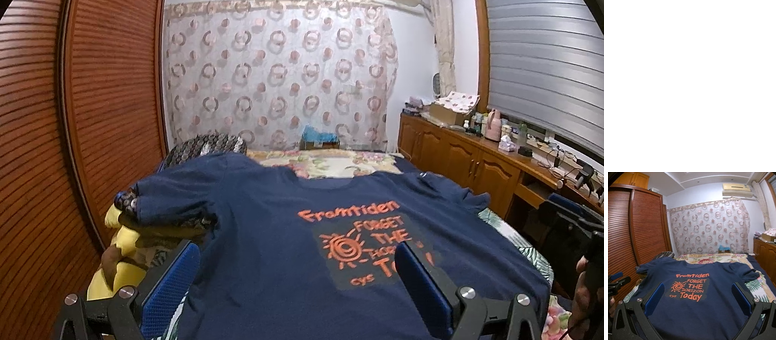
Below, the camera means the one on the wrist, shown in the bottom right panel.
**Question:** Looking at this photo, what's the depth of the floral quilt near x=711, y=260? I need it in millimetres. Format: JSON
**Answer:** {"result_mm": 1321}

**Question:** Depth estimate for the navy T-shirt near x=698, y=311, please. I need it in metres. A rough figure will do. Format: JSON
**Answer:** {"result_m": 0.22}

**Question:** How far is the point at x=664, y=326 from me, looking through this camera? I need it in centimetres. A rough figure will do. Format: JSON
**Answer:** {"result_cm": 17}

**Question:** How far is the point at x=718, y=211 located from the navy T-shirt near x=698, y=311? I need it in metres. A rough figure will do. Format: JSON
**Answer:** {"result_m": 2.20}

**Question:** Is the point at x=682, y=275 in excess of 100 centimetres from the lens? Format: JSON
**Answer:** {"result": false}

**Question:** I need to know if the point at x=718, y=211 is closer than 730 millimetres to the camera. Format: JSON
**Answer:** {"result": false}

